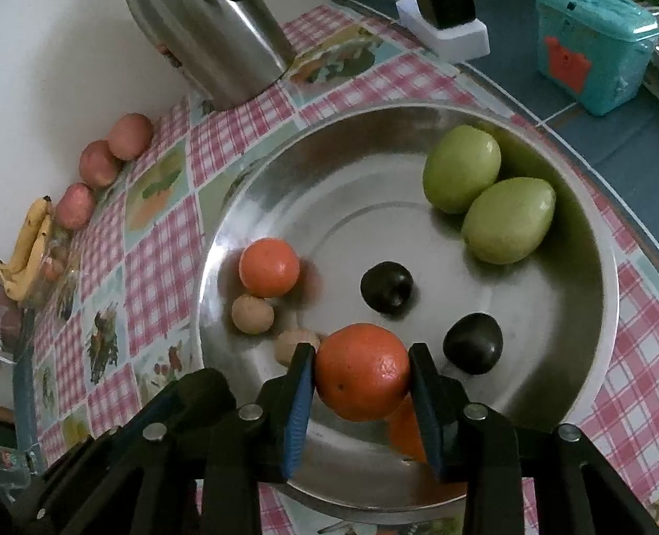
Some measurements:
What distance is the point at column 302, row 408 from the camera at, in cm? 9.3 centimetres.
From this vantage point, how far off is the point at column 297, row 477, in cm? 13.3 centimetres.
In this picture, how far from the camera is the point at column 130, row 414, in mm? 232 millimetres.
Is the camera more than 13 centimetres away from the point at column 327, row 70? Yes.
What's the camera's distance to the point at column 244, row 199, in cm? 20.8 centimetres.
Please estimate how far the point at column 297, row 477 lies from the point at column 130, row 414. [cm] 19.9 centimetres.
